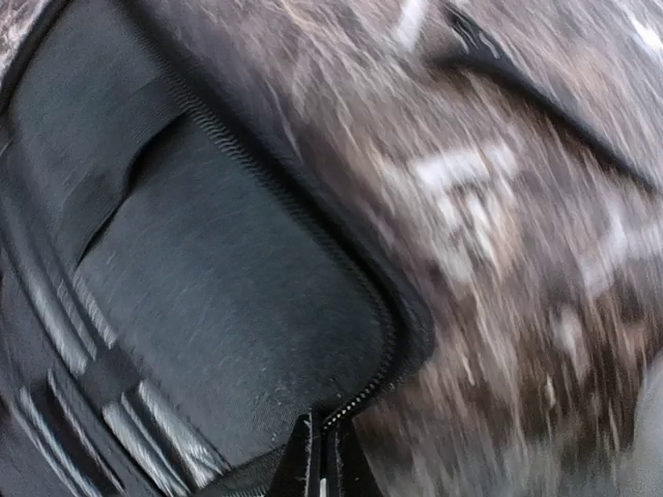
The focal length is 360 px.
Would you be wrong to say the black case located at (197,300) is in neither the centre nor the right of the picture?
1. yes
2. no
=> 2
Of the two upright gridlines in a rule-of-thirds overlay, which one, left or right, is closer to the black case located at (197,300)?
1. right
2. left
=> 2
